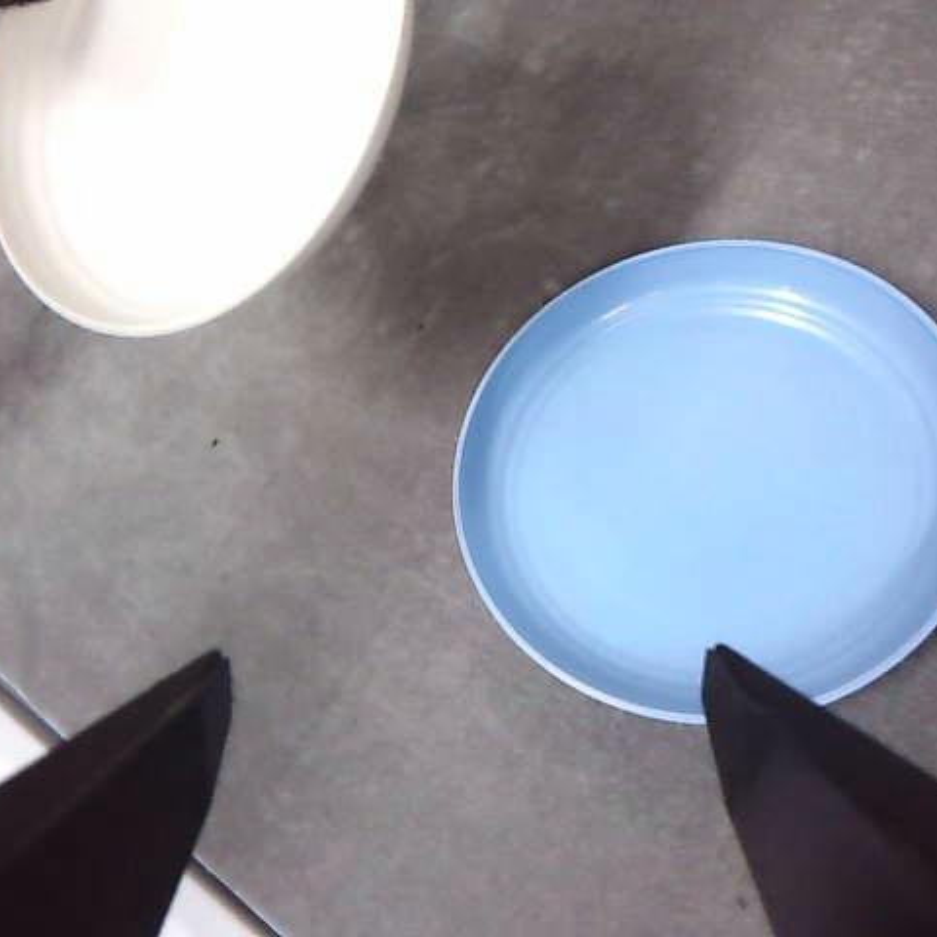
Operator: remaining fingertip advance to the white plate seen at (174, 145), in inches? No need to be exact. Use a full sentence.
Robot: Along the gripper's pointing direction, the white plate seen at (174, 145) lies ahead of the fingertips by 10 inches.
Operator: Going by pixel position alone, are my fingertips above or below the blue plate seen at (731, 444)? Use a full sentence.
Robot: The fingertips appear below the blue plate seen at (731, 444) in the image.
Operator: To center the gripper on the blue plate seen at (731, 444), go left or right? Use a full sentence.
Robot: For alignment with the blue plate seen at (731, 444), the direction of travel is right.
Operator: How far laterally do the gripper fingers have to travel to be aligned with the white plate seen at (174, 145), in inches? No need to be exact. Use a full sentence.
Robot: The left-right offset of the white plate seen at (174, 145) with respect to the end effector is 4 inches left.
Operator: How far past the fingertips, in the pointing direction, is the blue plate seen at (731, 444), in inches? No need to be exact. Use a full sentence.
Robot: Along the tool axis, the blue plate seen at (731, 444) sits beyond the tool tip by 9 inches.
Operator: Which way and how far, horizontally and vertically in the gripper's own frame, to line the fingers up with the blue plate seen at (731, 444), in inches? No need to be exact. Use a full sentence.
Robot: The sideways and vertical offset from the gripper's axis to the blue plate seen at (731, 444) is 4 inches right and 2 inches down.
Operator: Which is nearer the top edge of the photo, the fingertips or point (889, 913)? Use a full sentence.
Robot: The fingertips are nearer the top of the photo than point (889, 913).
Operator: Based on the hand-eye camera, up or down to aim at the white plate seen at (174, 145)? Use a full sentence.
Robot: Pointing the TCP at the white plate seen at (174, 145) means moving it in the image up.
